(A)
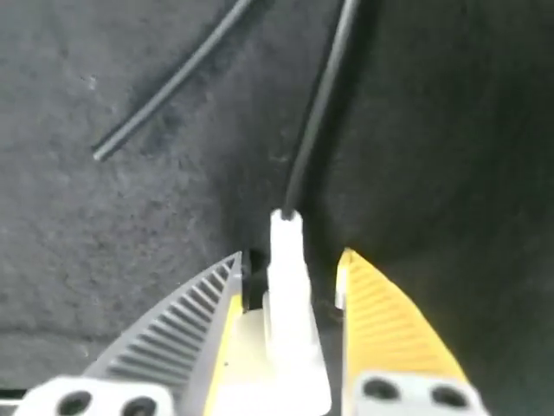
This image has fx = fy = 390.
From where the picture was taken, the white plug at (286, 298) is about 11 cm away.
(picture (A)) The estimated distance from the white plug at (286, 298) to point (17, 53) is 9 cm.
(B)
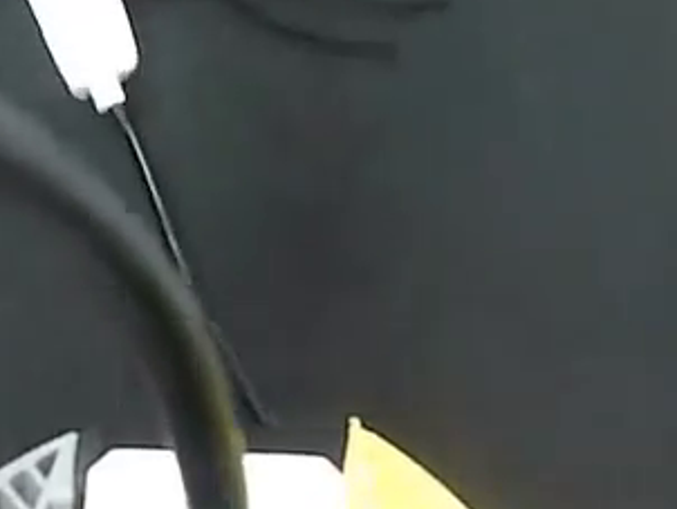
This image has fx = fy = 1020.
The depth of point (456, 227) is 42 cm.
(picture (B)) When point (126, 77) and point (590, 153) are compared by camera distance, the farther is point (590, 153).
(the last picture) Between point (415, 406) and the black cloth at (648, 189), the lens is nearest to point (415, 406).
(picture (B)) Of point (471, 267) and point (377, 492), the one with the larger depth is point (471, 267).
